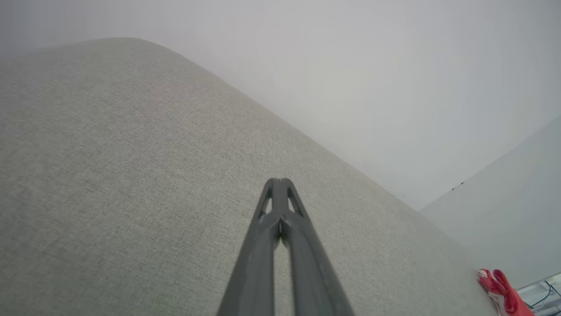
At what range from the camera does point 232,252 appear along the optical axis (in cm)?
18.3

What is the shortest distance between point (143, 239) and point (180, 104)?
0.176 meters

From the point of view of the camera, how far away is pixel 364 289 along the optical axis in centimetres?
22.5

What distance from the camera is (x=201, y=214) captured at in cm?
19.0

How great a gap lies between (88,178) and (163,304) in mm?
110

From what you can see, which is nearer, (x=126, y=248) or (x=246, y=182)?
(x=126, y=248)

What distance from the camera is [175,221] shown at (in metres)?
0.176

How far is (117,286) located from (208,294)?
0.060m

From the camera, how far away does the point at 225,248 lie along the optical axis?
7.16 inches

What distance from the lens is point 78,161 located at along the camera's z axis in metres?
0.167

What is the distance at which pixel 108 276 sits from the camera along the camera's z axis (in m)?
0.135

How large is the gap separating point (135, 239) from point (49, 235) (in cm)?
5.0

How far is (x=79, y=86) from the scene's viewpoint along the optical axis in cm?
21.9

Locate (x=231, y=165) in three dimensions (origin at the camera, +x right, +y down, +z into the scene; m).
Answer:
(-0.053, 0.014, 0.245)

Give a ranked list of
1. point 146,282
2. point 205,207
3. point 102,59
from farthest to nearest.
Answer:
point 102,59 > point 205,207 > point 146,282

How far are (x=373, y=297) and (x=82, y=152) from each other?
1.010ft

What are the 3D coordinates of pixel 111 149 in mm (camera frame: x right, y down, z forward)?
(-147, -3, 188)

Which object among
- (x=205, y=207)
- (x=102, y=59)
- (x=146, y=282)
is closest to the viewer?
(x=146, y=282)

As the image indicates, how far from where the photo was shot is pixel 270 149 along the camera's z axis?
0.986ft

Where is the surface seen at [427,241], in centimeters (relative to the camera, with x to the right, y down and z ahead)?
(24.8, 14.8, 35.0)

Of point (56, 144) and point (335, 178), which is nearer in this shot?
point (56, 144)

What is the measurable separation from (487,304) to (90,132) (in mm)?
591

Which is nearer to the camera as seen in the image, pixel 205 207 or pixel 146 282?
pixel 146 282
